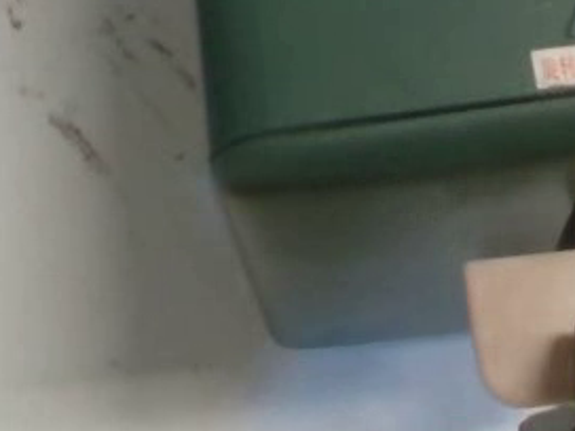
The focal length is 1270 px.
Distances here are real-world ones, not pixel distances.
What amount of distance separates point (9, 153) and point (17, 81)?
2.1 centimetres

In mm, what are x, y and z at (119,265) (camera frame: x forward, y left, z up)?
(341, 44, -13)

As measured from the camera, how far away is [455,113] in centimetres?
18.4

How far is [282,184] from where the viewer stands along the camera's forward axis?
18.9cm

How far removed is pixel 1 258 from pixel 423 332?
0.113 metres

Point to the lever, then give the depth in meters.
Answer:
(548, 296), 0.195 meters

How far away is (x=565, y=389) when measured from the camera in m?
0.193

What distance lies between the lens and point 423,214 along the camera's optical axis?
0.208m

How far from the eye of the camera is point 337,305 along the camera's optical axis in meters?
0.274

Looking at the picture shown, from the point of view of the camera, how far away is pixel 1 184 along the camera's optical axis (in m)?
0.349

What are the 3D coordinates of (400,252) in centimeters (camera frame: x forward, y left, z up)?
(23.2, -2.1, -0.7)

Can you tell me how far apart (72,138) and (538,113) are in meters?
0.193

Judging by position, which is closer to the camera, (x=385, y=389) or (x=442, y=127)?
(x=442, y=127)

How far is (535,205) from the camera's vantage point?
211mm

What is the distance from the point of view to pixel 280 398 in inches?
12.95

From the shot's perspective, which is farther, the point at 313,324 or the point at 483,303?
the point at 313,324

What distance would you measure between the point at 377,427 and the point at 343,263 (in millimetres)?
102

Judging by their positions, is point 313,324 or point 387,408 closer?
point 313,324
